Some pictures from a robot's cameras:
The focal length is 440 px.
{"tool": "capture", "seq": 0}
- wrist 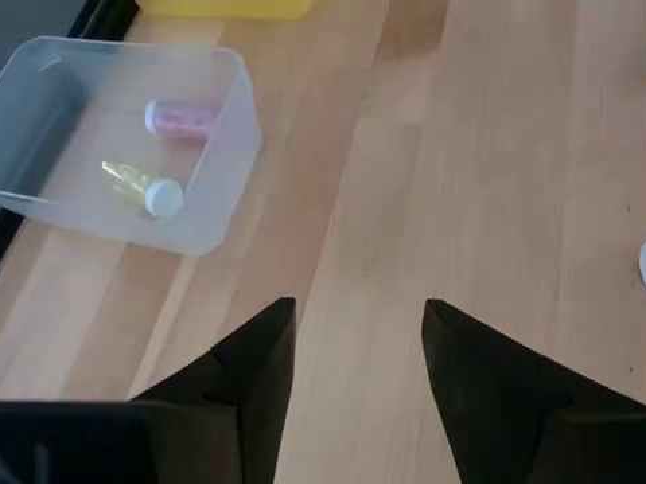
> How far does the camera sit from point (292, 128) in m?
about 0.329 m
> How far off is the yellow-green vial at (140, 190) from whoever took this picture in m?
about 0.314 m
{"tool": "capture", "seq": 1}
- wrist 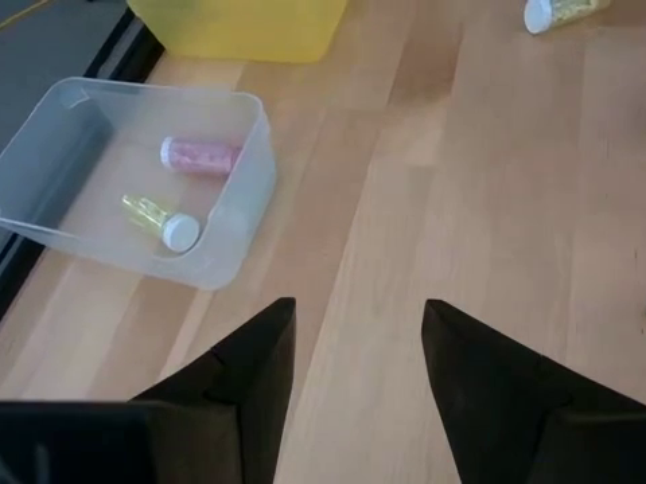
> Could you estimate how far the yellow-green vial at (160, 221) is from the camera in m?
about 0.321 m
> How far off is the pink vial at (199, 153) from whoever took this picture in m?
about 0.339 m
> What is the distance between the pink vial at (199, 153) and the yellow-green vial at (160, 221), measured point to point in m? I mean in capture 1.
about 0.061 m
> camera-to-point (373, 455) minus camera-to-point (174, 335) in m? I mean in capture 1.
about -0.055 m
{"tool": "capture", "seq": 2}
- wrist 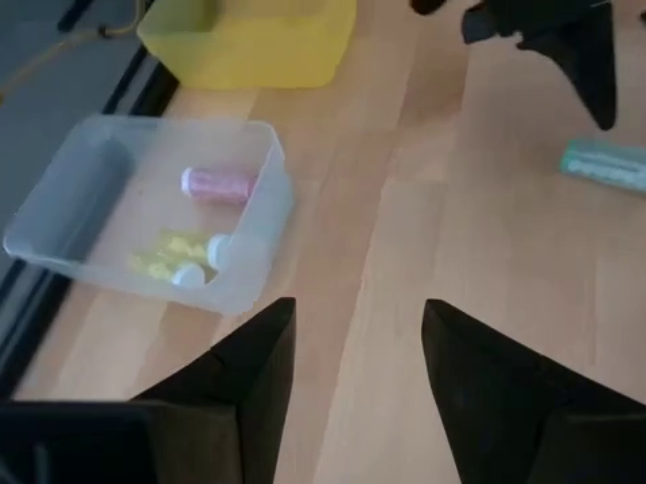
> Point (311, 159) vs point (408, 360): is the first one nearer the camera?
no
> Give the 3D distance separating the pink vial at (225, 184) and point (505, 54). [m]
about 0.260 m
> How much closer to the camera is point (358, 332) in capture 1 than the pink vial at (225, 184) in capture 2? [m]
0.075 m
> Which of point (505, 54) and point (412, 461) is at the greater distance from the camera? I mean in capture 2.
point (505, 54)
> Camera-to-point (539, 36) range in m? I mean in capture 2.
about 0.256 m
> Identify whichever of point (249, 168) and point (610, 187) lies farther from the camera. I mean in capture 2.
point (249, 168)
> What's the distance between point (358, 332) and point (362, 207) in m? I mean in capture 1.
about 0.092 m
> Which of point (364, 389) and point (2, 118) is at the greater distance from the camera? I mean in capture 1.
point (2, 118)
